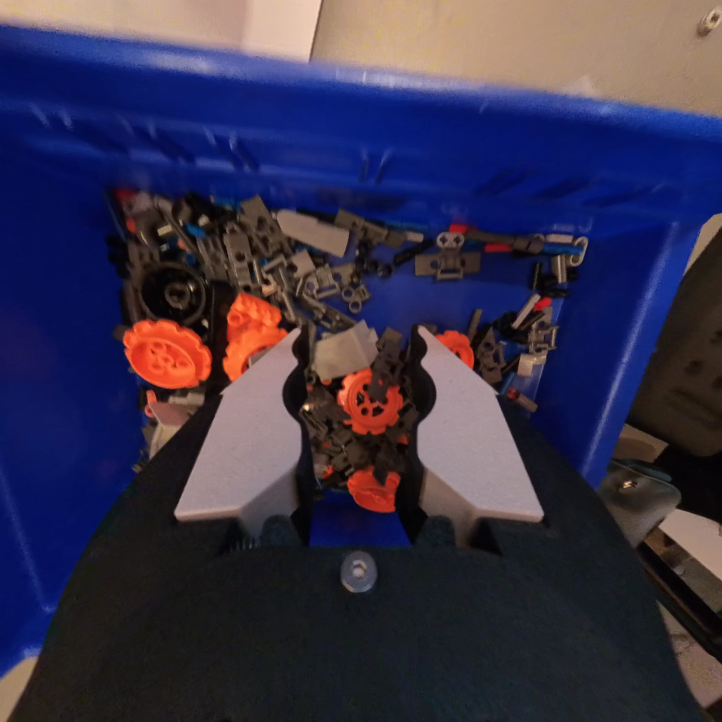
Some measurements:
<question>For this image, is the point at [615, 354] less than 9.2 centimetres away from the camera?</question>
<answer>no</answer>
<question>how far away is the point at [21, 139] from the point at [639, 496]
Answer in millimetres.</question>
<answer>378 millimetres</answer>
